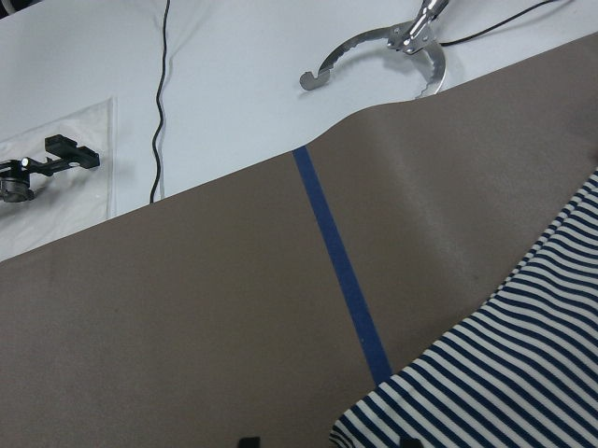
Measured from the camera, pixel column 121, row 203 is 47.3 cm away.
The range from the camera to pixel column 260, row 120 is 48.6 cm.
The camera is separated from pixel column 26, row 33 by 74.6 cm.
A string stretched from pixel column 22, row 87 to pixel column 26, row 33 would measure 16.3 cm.
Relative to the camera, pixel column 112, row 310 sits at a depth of 27.6 cm.
